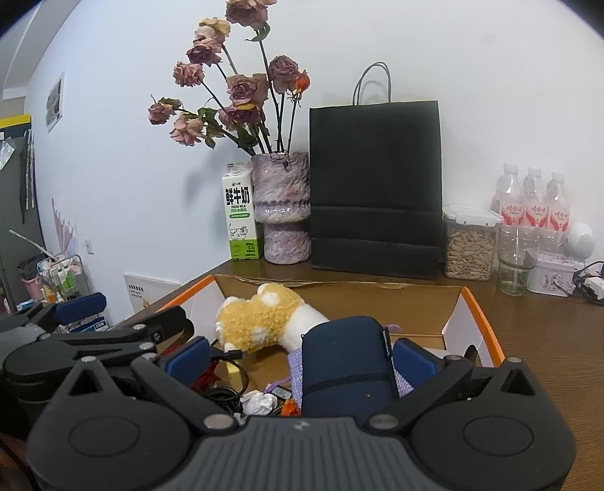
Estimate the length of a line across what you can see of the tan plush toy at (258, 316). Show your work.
Actual size ≈ 11.6 cm
Edges: (216, 316), (326, 318)
Apparent size = √((326 - 216)² + (318 - 316)²) = 110 px
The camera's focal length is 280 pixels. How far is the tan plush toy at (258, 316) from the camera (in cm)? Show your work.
Distance from the camera = focal length × actual size / apparent size = 280 × 11.6 / 110 = 29.5 cm
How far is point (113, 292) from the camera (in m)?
1.272
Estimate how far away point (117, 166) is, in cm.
92.7
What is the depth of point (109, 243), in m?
1.131
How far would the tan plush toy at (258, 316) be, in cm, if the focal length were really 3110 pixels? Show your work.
Distance from the camera = focal length × actual size / apparent size = 3110 × 11.6 / 110 = 328.0 cm
